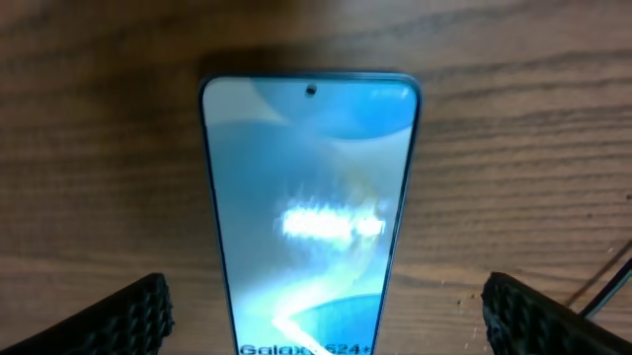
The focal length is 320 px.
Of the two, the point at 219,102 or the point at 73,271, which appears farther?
the point at 73,271

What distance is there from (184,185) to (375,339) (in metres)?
0.13

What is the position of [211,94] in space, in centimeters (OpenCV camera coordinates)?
(-3.4, -2.7, 10.4)

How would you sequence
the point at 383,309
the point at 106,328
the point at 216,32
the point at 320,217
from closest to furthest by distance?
the point at 106,328
the point at 216,32
the point at 320,217
the point at 383,309

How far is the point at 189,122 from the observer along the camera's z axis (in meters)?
0.12

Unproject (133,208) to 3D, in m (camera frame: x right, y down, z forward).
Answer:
(-0.076, 0.013, 0.133)

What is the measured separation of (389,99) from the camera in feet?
0.35

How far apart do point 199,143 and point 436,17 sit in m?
0.09

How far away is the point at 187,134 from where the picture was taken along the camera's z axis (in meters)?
0.12

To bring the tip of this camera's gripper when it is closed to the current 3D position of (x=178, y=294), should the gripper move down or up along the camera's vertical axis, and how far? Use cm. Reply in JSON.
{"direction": "down", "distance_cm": 2.4}

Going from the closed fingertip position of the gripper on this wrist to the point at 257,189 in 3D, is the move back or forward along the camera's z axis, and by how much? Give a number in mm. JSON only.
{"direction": "forward", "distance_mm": 27}

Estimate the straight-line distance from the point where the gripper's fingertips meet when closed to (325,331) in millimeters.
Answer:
83

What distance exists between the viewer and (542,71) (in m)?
0.12

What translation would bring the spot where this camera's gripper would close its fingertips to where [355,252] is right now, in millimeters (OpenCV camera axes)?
(17, -1, 44)

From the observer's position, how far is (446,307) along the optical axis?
17.3 centimetres

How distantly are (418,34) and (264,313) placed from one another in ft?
0.45

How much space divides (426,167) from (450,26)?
5.2cm

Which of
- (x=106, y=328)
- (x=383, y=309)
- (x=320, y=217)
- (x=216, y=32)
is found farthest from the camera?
(x=383, y=309)

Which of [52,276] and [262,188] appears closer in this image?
[262,188]

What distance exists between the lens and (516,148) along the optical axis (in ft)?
0.42

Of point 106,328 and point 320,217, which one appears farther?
point 320,217

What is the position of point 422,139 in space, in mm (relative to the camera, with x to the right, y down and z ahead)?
(41, -15, 125)

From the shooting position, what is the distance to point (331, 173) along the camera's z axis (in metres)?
0.12

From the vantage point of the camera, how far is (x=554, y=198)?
0.14 m

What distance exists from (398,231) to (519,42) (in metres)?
0.09

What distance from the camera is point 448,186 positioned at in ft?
0.45

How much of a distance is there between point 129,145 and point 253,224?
5.5 cm
